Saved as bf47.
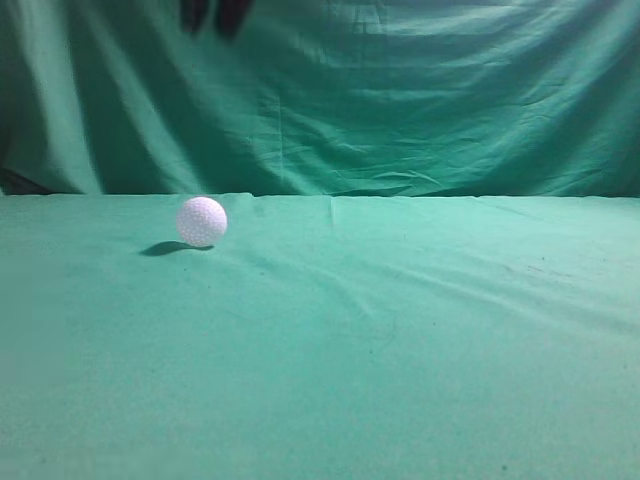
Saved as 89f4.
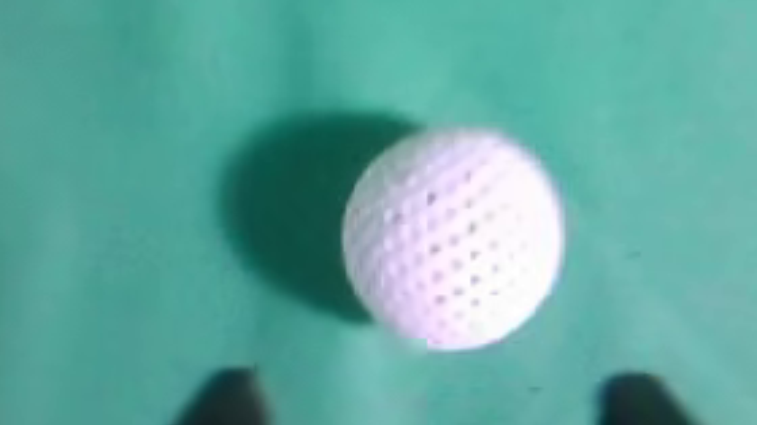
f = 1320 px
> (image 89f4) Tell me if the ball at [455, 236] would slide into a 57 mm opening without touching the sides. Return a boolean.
true
